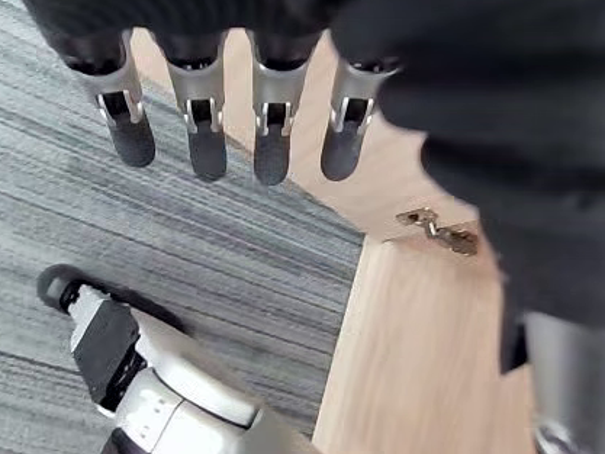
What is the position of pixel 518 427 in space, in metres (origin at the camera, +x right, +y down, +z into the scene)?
(0.338, 0.317, 0.715)

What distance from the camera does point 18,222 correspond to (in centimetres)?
52.1

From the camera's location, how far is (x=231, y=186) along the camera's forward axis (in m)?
0.654

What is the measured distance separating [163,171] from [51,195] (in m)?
0.148

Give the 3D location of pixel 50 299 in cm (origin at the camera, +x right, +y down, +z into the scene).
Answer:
(-31.3, 9.0, 51.4)

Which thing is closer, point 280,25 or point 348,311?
point 280,25

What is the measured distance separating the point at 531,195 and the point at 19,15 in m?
0.700

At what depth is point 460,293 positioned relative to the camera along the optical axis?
2.303ft

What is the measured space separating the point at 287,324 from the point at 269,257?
0.346 ft

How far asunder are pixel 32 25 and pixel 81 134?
0.503 feet

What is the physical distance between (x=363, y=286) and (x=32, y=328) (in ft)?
1.509

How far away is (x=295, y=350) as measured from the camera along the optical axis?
66.0 cm

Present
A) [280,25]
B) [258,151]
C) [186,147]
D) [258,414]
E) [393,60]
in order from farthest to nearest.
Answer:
[186,147]
[258,414]
[258,151]
[280,25]
[393,60]

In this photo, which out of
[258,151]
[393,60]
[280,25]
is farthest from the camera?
[258,151]

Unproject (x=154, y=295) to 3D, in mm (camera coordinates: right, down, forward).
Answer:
(-203, 93, 580)

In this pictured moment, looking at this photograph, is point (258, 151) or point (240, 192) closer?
point (258, 151)

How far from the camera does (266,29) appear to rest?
0.269 ft

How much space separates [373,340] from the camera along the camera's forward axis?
632 millimetres

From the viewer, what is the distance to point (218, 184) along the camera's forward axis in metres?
0.646

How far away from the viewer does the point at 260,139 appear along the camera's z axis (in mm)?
175

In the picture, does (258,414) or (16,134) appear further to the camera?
(16,134)

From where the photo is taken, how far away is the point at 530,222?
50mm

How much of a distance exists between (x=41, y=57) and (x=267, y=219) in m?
0.375
